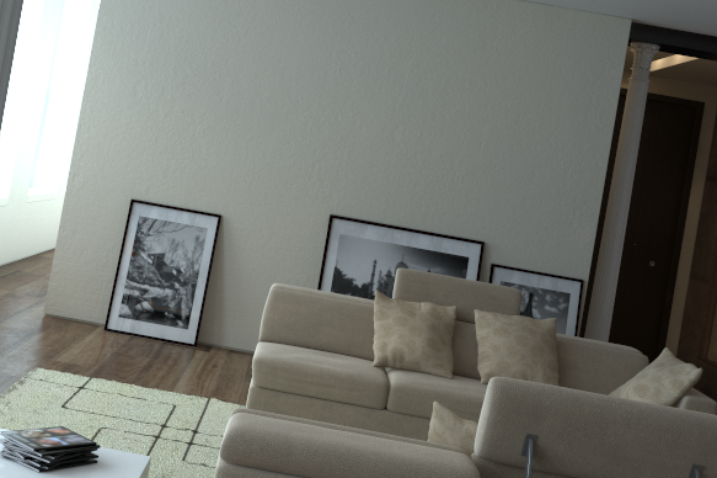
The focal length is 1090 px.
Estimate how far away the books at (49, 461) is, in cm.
421.6
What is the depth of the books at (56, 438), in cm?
423.3
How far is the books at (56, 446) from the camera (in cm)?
421.7
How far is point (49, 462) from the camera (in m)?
4.211
